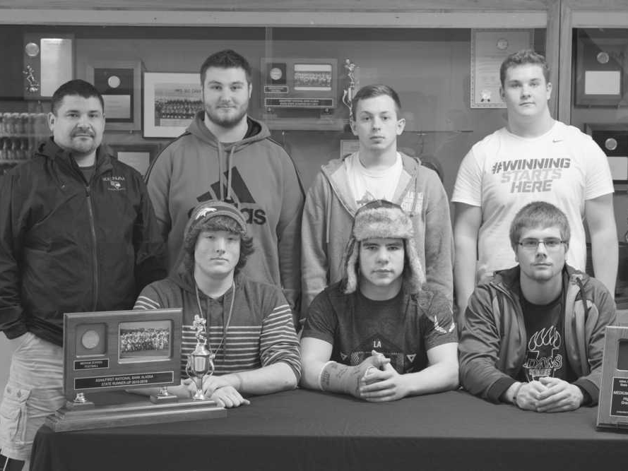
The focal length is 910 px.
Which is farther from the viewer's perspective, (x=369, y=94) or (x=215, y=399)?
(x=369, y=94)

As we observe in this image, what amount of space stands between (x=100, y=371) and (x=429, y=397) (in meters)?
1.01

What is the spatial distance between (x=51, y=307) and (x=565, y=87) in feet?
9.45

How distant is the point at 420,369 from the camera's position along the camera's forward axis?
307 cm

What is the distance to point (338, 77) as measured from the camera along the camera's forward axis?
4838mm

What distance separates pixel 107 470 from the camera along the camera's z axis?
7.76 feet

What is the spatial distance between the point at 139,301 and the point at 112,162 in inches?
25.1

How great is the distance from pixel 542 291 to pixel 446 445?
812 mm

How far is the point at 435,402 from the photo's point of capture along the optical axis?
2.76 metres

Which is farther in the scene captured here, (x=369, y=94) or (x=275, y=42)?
(x=275, y=42)

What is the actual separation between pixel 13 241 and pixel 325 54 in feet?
7.26

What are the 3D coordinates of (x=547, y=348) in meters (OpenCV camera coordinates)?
(0.76, 0.37, 2.93)

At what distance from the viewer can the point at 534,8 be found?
184 inches

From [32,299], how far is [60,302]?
104 mm

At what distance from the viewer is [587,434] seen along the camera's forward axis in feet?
7.84

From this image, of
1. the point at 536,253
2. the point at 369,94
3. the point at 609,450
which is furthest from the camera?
the point at 369,94

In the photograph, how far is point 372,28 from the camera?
4757mm

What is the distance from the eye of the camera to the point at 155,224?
3415 millimetres

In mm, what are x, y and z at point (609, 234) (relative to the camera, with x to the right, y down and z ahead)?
(1188, -3, 3625)

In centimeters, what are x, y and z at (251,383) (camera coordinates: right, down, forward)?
(-19, 46, 280)

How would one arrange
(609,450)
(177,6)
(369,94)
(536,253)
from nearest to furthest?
(609,450)
(536,253)
(369,94)
(177,6)

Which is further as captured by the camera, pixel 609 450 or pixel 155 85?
pixel 155 85

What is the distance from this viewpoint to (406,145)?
15.8 feet
